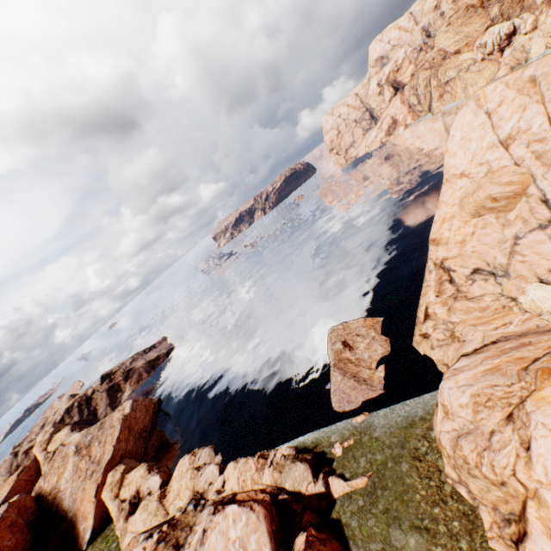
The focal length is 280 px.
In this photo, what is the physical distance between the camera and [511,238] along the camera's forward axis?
2312 centimetres

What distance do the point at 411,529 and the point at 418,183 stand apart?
68550 mm

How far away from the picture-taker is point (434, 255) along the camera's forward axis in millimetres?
31656

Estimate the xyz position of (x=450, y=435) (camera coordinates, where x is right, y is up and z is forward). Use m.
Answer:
(11.80, -10.76, 18.56)

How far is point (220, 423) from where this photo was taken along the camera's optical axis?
44.5 metres

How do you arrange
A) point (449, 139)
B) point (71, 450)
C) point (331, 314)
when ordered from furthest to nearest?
1. point (71, 450)
2. point (331, 314)
3. point (449, 139)

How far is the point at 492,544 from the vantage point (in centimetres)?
1466

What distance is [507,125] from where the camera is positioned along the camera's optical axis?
21375 mm

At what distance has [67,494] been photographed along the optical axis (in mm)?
49500

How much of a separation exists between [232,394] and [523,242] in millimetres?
44931

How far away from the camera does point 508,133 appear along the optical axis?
70.1ft

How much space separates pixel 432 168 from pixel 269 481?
7530cm

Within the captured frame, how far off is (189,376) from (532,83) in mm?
71849

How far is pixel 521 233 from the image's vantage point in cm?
2225

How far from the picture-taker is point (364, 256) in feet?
186

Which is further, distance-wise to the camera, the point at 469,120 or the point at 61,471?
the point at 61,471

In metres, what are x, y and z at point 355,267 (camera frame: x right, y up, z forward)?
(16.13, 1.66, 55.81)

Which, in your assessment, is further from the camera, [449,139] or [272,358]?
[272,358]

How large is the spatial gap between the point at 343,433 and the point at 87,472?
4918 centimetres

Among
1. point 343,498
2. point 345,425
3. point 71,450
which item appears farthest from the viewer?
point 71,450

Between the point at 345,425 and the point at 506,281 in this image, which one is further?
the point at 345,425

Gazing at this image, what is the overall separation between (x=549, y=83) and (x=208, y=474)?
1860 inches

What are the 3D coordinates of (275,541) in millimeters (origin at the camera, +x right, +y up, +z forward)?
(-31, -19055, 19766)
